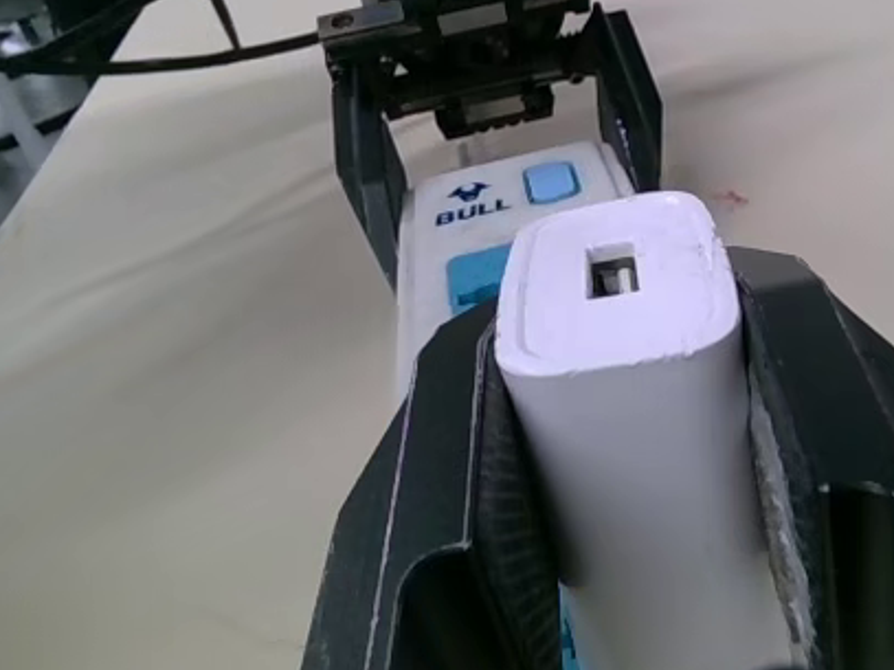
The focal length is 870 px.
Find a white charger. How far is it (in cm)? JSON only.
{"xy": [618, 341], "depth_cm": 7.5}
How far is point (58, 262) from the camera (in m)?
0.316
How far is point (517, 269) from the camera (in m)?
0.088
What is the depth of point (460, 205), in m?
0.211
